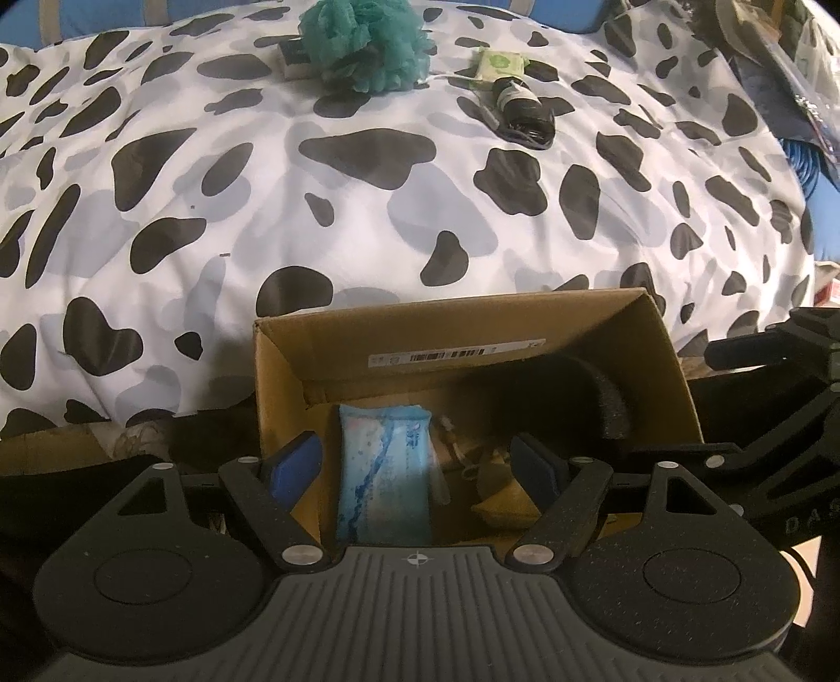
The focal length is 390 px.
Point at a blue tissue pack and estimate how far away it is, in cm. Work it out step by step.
Position in the image: (382, 472)
Edge pixels: (341, 474), (430, 476)
Apparent size = √((430 − 341)² + (476 − 474)²) = 89 px
Physical size ≈ 7.4 cm
Distance = focal length × physical size / apparent size = 390 × 7.4 / 89 = 32.4 cm
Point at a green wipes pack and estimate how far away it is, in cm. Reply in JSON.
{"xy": [499, 63], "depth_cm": 35.2}
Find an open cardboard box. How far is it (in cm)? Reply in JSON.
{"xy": [283, 382], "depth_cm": 21.8}
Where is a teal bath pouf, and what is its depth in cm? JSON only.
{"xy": [367, 41], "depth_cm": 24.7}
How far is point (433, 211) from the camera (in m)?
0.263
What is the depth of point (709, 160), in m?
0.386
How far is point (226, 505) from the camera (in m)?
0.081
